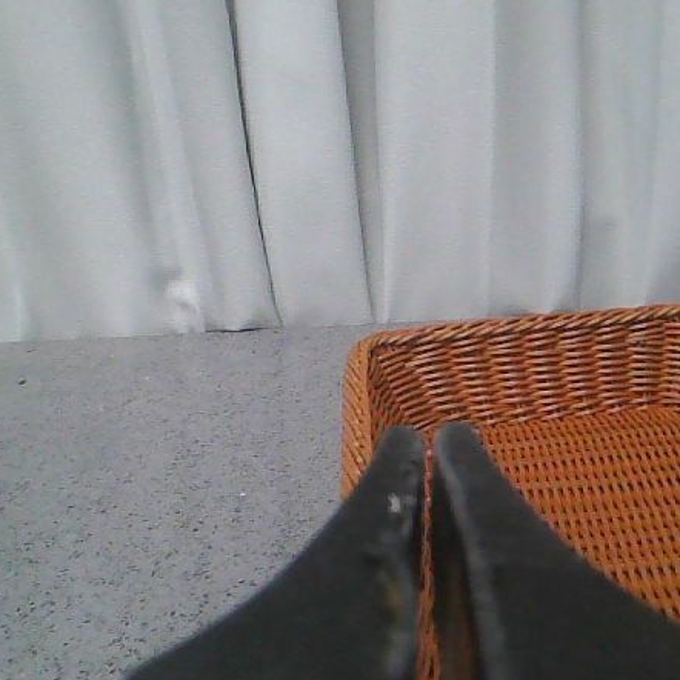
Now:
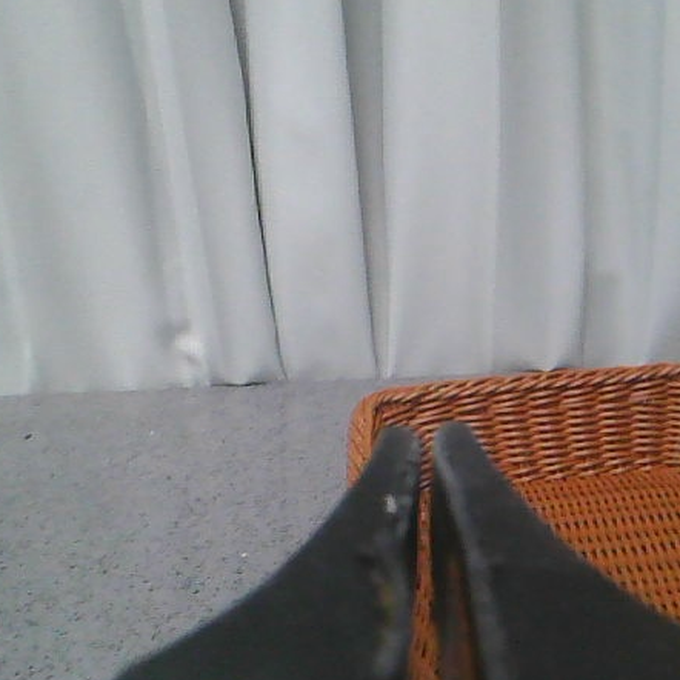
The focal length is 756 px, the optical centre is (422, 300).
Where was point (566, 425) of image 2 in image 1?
[563, 366]
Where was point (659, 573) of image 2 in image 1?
[654, 508]
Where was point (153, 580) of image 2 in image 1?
[151, 519]
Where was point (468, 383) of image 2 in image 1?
[464, 325]
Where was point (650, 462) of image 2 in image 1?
[646, 401]
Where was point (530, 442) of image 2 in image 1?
[526, 383]
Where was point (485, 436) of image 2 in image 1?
[481, 377]
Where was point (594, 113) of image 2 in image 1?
[594, 49]
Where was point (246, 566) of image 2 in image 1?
[245, 505]
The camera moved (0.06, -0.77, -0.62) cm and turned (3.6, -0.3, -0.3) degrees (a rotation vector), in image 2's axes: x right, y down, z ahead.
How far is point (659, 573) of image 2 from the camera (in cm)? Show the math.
Match in image 1: (654, 508)
Lens distortion: small
Without the rotation = (654, 508) rotated by (-3.6, 0.3, 0.3) degrees = (662, 562)
Shift in y = 562 − 573 = -11 px
Pixels from centre = 562 − 300 = 262 px
Depth = (focal length × move down − pixels from centre × move ahead) / shift = (756 × (-0.77) − 262 × (-0.62)) / (-11) = (-582.12 − (-162.44)) / (-11) = -419.68 / (-11) = 38.2 cm
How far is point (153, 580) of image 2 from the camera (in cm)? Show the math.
Match in image 1: (151, 519)
Lens distortion: small
Without the rotation = (151, 519) rotated by (-3.6, 0.3, 0.3) degrees = (149, 570)
Shift in y = 570 − 580 = -10 px
Pixels from centre = 570 − 300 = 270 px
Depth = (focal length × move down − pixels from centre × move ahead) / shift = (756 × (-0.77) − 270 × (-0.62)) / (-10) = (-582.12 − (-167.4)) / (-10) = -414.72 / (-10) = 41.5 cm
